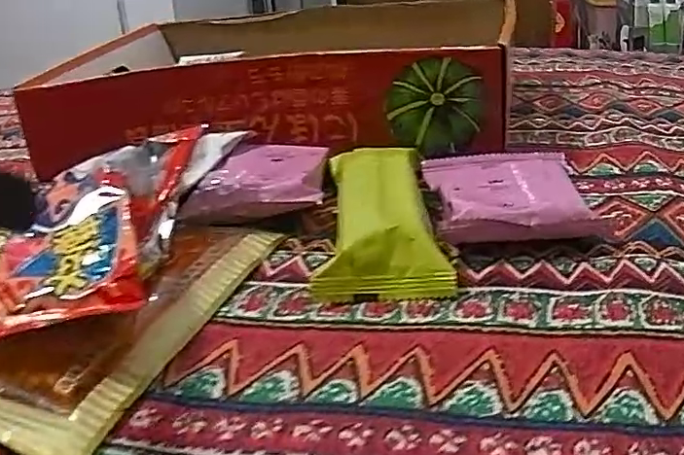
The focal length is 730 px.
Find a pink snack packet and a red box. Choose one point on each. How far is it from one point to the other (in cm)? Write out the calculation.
Pink snack packet: pixel (266, 180), depth ≈ 36.0 cm
Red box: pixel (390, 75), depth ≈ 38.4 cm
Gap across the image ≈ 9.0 cm
Depth gap = 38.4 − 36.0 = 2.4 cm
Total distance = √(gap across the image² + depth gap²) = √(9.0² + 2.4²) = 9.3 cm
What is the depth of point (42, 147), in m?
0.44
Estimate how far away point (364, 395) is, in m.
0.23
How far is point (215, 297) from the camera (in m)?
0.29
